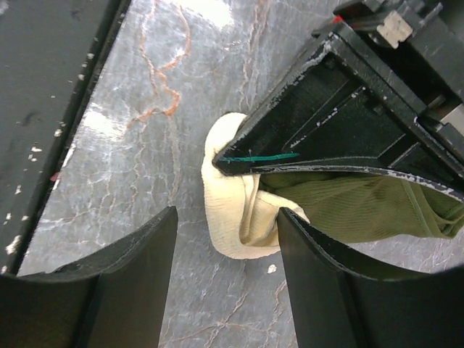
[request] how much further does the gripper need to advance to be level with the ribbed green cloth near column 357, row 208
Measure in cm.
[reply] Approx. 2.2 centimetres
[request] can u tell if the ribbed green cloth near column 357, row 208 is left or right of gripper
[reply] Right
